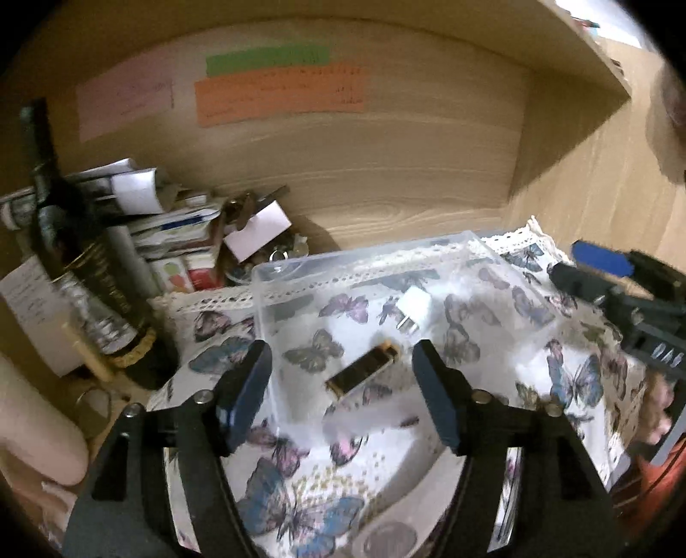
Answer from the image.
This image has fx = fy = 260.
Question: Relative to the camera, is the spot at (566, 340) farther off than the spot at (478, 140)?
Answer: No.

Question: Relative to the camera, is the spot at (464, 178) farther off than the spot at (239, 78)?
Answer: Yes.

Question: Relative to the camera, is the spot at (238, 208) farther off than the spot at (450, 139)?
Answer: No.

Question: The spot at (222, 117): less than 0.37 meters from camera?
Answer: Yes.

